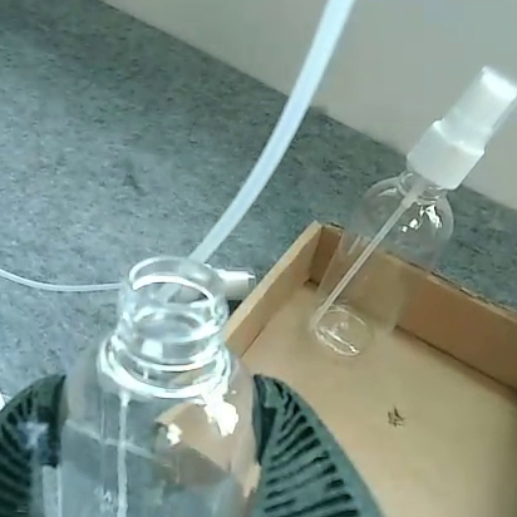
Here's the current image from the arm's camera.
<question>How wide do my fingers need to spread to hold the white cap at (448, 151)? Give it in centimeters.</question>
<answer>1.7 cm.</answer>
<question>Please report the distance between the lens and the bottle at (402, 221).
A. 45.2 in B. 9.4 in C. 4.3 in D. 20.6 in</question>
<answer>B</answer>
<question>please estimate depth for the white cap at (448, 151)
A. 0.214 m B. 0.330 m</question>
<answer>A</answer>
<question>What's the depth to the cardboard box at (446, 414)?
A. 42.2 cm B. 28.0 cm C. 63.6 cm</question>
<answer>B</answer>
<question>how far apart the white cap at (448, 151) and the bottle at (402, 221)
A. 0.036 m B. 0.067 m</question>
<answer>A</answer>
